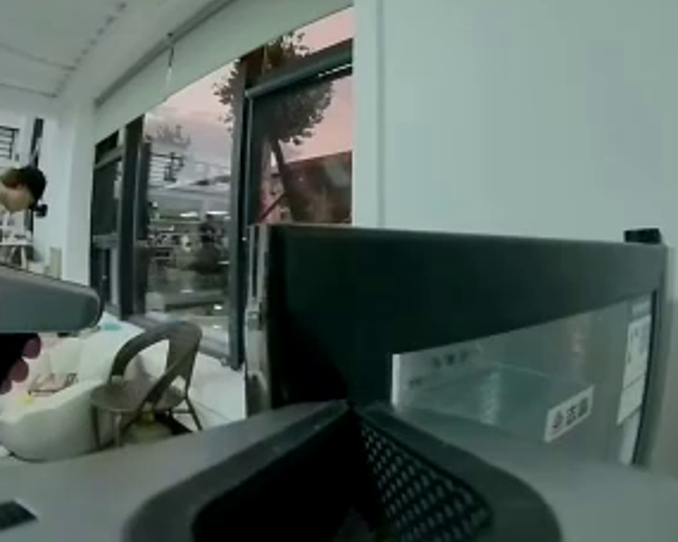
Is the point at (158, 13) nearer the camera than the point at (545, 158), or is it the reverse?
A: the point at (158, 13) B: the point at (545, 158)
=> B
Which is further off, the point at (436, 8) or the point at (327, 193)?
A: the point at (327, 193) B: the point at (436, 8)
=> A
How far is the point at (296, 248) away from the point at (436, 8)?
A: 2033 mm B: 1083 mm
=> B
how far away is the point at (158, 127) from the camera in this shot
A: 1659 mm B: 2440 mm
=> B
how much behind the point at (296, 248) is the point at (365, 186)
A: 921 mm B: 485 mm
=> A
